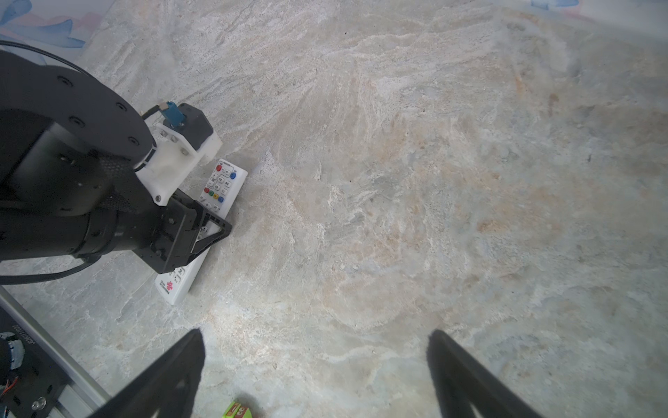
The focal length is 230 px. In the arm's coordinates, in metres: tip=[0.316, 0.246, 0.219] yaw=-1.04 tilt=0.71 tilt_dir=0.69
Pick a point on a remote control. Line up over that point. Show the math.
Remote control: pixel (226, 180)
Spot straight below the gripper: (336, 292)
Offset right in the picture: about -0.146 m
Offset up in the picture: about 0.139 m
Picture right, in the arm's axes = (cos(yaw), sin(yaw)) = (cos(-1.04), sin(-1.04)) = (0.506, -0.862)
Picture up, in the arm's axes = (-sin(yaw), cos(yaw)) = (0.862, 0.506)
Move = offset right * picture right + offset up * picture up = -0.146 * (0.506, -0.862) + 0.139 * (0.862, 0.506) = (0.046, 0.196) m
New position = tip + move = (0.316, 0.246) + (0.046, 0.196) = (0.362, 0.442) m
Length of the move = sqrt(0.046^2 + 0.196^2) = 0.201 m
Lined up to begin with (within 0.02 m)? 0.201 >= 0.02, so no
